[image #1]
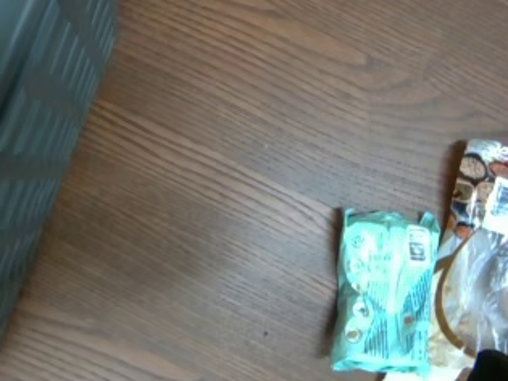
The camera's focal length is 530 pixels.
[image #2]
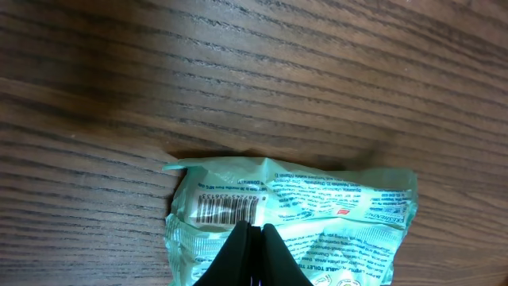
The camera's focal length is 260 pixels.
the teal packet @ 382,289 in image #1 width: 0.070 m
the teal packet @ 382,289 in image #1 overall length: 0.117 m
